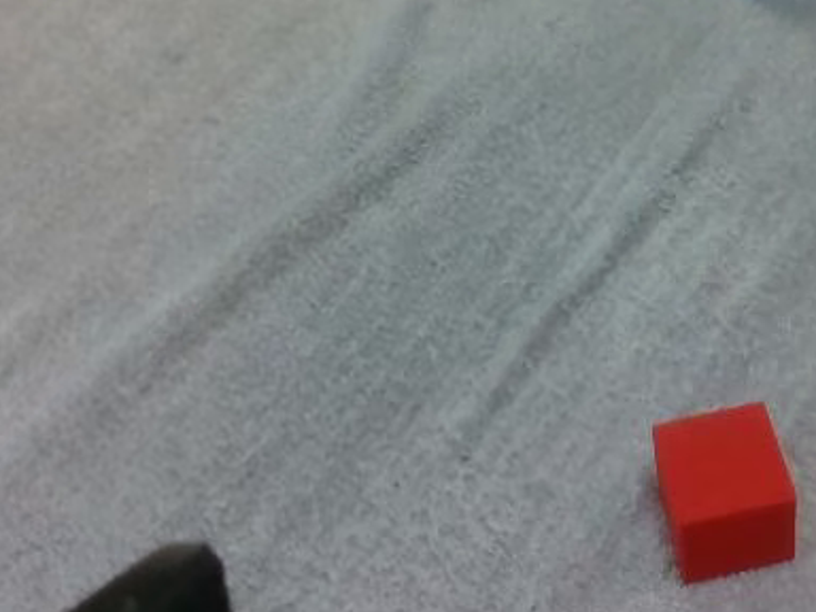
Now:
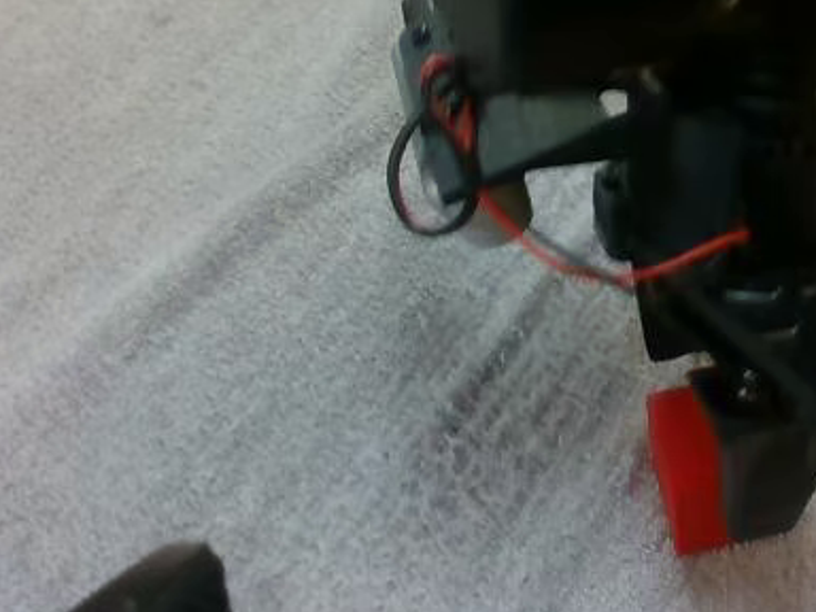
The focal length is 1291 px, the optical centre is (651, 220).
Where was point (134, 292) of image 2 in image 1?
[149, 324]
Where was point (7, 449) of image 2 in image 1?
[23, 480]
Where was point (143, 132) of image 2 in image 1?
[158, 167]
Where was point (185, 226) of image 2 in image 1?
[199, 259]
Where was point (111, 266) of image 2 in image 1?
[126, 299]
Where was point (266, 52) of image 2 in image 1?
[279, 87]
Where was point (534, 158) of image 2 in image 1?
moved
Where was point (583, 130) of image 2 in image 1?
moved
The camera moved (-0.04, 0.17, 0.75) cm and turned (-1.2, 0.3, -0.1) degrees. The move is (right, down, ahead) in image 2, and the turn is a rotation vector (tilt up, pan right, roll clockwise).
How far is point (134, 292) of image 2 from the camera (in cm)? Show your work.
In image 1: (149, 324)
Lens distortion: small
Without the rotation = (149, 324) rotated by (1.2, -0.3, 0.1) degrees = (142, 296)
Parallax in x = 142 - 134 = 8 px, too small to triangulate
Depth ≈ 49.1 cm
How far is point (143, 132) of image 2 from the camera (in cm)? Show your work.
In image 1: (158, 167)
Lens distortion: small
Without the rotation = (158, 167) rotated by (1.2, -0.3, 0.1) degrees = (150, 139)
Parallax in x = 150 - 143 = 7 px, too small to triangulate
Depth ≈ 54.7 cm
